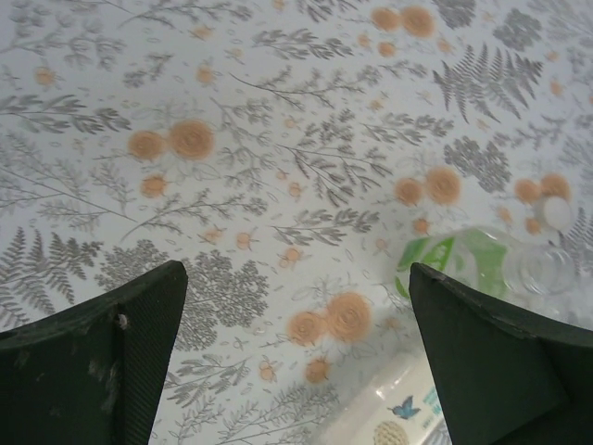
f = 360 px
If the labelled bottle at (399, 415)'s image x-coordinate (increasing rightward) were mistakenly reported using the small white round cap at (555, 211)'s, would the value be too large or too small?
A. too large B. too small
A
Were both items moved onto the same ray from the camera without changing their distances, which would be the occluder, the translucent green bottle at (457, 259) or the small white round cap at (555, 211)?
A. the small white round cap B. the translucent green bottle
B
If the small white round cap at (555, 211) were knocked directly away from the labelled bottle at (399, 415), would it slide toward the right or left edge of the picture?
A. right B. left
A
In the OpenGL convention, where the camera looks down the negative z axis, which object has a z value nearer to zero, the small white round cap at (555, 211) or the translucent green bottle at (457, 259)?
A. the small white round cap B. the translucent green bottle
B
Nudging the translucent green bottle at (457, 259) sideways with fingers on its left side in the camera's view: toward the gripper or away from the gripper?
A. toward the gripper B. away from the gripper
B
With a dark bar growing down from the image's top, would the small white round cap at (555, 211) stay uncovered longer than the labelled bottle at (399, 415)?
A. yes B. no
B
